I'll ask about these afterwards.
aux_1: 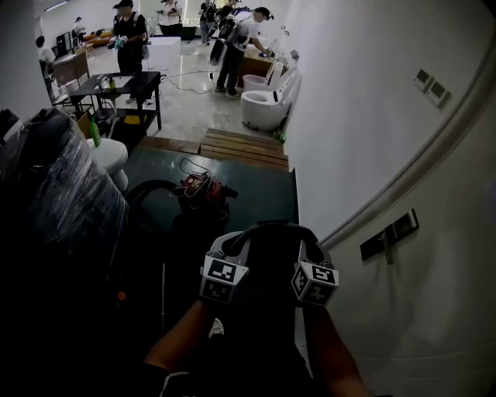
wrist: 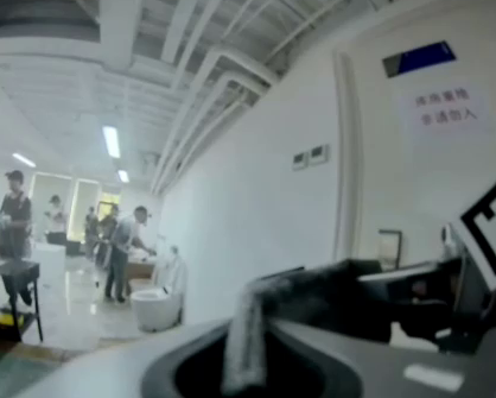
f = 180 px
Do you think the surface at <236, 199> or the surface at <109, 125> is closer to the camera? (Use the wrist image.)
the surface at <236, 199>

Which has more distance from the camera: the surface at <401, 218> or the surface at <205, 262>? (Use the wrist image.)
the surface at <205, 262>

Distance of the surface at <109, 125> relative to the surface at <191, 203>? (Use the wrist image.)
approx. 5.0ft

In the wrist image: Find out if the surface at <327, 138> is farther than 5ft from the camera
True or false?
false

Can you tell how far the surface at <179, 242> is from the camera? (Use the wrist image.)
approx. 8.9ft

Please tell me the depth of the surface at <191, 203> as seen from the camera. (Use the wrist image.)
approx. 8.2ft

